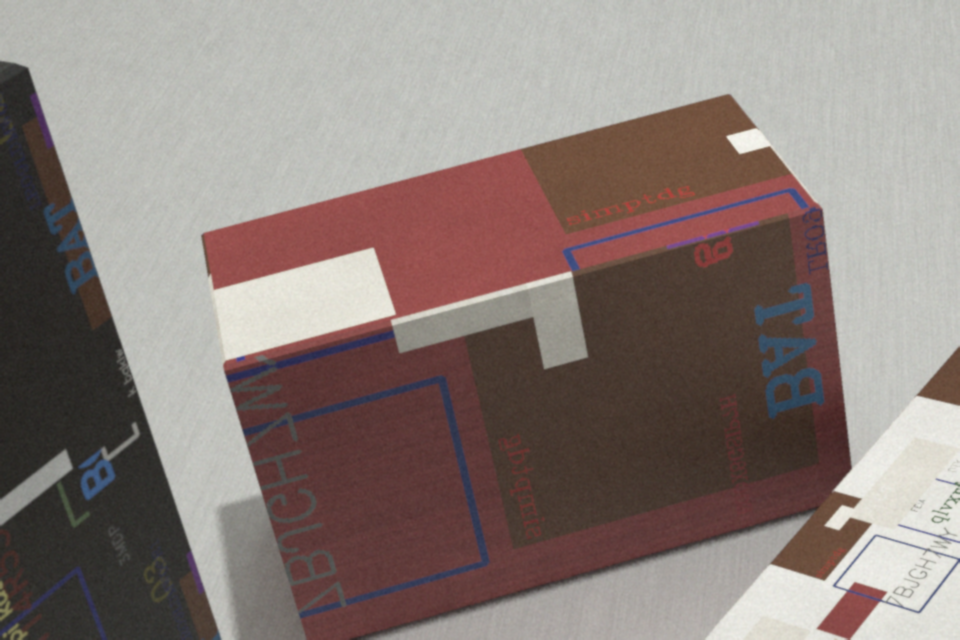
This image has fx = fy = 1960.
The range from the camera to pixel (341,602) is 0.42 meters.
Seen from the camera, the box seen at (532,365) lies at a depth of 0.40 meters.
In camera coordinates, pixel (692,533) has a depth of 0.43 meters.
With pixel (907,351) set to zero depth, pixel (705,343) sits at -0.07 meters.
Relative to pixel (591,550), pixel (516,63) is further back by 0.24 meters.
